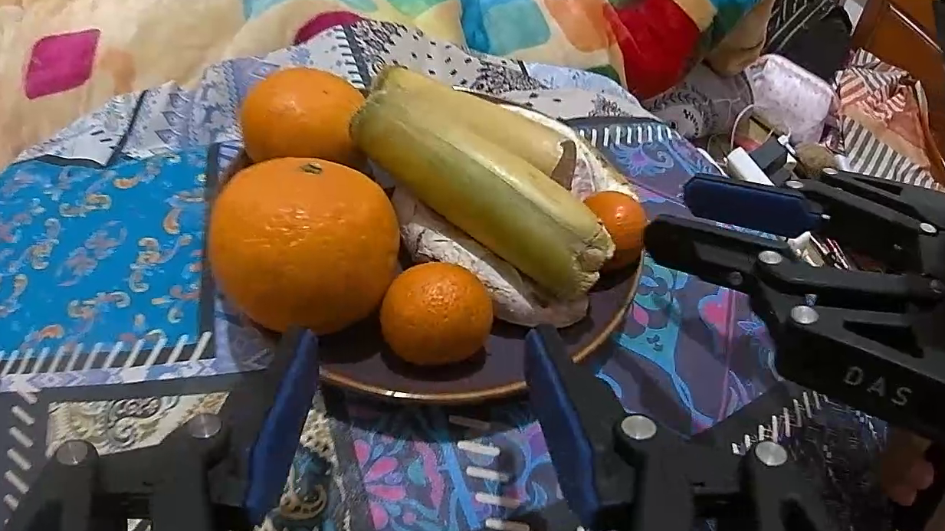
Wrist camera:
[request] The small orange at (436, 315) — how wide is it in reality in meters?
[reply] 0.036
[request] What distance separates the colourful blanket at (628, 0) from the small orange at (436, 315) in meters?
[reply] 0.630
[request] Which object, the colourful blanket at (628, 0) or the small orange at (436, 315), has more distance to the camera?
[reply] colourful blanket
